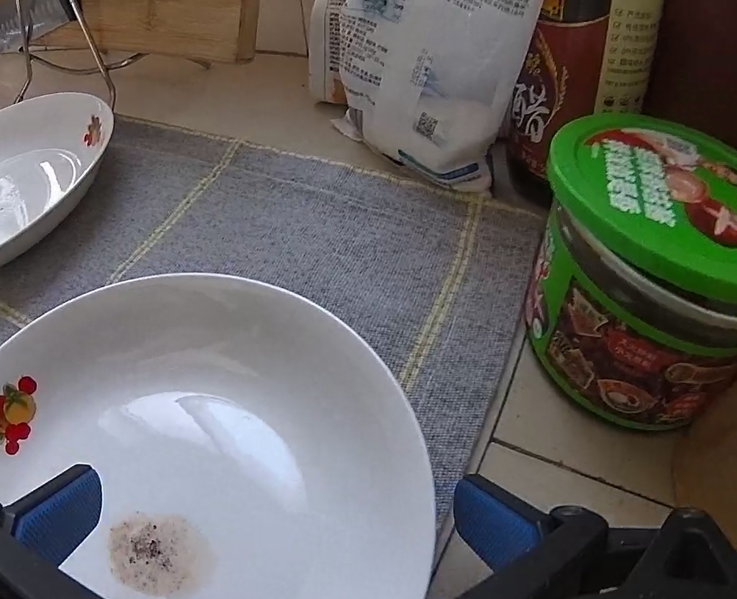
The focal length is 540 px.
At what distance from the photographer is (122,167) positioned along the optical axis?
0.998 feet

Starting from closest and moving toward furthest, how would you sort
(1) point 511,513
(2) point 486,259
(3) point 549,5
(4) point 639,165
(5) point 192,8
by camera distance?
1. (1) point 511,513
2. (4) point 639,165
3. (3) point 549,5
4. (2) point 486,259
5. (5) point 192,8

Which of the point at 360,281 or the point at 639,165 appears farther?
the point at 360,281

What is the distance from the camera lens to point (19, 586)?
0.055 metres

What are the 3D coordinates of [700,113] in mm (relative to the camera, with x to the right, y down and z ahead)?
(147, -82, 196)

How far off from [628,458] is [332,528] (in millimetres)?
112

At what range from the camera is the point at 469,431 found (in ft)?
0.617

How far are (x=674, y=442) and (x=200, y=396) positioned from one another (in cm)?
18.6

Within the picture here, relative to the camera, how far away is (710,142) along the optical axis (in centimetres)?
18.4

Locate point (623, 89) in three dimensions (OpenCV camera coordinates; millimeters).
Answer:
(114, -92, 208)

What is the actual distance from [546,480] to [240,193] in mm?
203

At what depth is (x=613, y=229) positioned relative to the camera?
0.144 m

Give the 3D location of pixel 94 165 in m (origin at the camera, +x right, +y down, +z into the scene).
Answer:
(-0.140, -0.073, 0.254)

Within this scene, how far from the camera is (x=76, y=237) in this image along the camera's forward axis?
0.859ft

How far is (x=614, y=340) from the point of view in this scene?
163mm

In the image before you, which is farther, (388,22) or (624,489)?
(388,22)

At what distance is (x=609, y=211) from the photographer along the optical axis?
149mm

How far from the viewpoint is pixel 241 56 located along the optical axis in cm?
28.1

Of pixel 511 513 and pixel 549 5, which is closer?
pixel 511 513

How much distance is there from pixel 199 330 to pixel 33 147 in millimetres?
237

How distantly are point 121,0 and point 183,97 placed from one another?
0.289ft

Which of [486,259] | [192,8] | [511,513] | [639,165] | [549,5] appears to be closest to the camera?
[511,513]

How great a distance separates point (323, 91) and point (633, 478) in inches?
10.94
